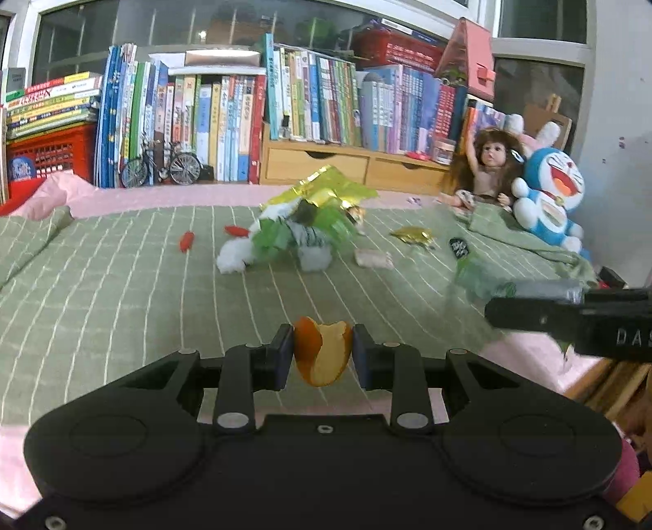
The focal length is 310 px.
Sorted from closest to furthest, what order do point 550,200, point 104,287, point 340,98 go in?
point 104,287 → point 550,200 → point 340,98

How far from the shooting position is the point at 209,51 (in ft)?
1.629

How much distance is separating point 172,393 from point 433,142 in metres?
0.843

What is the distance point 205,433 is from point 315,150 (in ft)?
2.149

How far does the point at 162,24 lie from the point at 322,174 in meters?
0.736

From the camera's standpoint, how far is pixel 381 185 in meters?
0.728

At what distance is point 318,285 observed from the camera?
1.040 feet

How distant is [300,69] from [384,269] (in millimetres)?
518

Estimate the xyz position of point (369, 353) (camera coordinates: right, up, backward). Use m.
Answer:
(0.015, -0.030, -0.101)

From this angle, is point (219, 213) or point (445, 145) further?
point (445, 145)

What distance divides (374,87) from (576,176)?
52.2 centimetres

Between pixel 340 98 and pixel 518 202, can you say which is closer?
pixel 518 202

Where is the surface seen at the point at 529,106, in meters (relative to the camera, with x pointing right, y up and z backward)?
(0.606, 0.462, -0.668)

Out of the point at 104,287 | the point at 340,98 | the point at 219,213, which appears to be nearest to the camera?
the point at 104,287

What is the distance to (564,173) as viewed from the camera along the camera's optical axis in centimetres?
50.9

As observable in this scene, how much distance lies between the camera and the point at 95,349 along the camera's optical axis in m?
0.182

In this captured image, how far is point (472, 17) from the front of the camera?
2.279ft

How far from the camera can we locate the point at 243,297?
279 mm

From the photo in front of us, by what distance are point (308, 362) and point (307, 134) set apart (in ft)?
2.130

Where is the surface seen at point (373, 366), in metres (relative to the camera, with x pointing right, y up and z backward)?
(0.016, -0.033, -0.096)

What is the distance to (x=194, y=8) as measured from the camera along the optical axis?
1.900 feet

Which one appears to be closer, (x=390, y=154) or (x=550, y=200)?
(x=550, y=200)

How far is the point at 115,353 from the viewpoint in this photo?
18.7 cm
